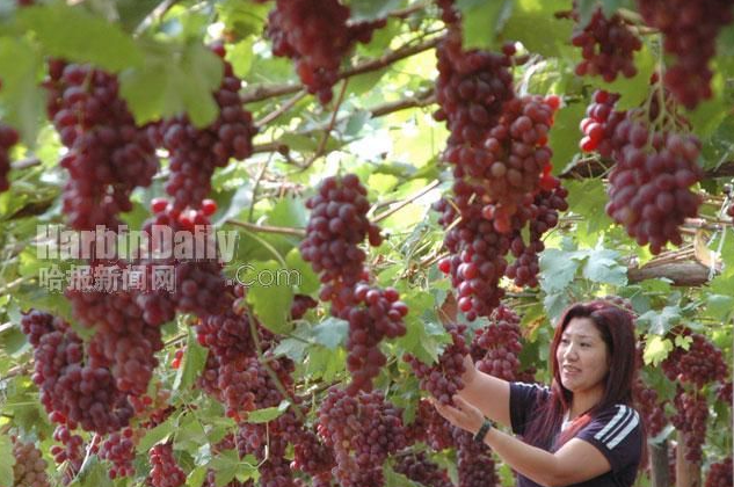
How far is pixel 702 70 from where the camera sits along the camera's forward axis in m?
3.38

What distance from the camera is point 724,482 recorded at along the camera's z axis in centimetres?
1797

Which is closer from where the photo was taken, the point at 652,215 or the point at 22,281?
the point at 652,215

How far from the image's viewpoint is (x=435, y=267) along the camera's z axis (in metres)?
8.98

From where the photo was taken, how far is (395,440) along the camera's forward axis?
34.7 feet

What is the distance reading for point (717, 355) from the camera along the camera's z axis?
1214cm

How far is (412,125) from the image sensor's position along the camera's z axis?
8014 mm

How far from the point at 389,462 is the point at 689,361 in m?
3.92

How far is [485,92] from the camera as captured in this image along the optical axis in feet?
15.0

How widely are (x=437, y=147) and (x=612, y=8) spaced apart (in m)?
4.09

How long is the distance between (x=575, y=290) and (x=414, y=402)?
1.38 meters

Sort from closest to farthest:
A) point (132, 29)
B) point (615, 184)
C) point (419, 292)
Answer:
point (132, 29), point (615, 184), point (419, 292)

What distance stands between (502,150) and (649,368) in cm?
967

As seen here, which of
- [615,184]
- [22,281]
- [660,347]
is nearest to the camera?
[615,184]

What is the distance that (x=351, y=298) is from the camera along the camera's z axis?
5165mm

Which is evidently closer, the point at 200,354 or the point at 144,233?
the point at 144,233

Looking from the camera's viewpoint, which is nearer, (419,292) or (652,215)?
(652,215)

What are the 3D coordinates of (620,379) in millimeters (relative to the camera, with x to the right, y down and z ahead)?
(909, 488, 8853)

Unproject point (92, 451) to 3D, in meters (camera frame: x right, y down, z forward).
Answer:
(-1.24, 0.94, 11.15)

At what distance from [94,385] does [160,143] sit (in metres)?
1.63

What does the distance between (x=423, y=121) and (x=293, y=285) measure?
65.9 inches

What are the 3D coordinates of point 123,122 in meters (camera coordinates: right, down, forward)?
(-0.41, -0.20, 4.11)

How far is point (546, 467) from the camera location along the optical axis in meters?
8.12
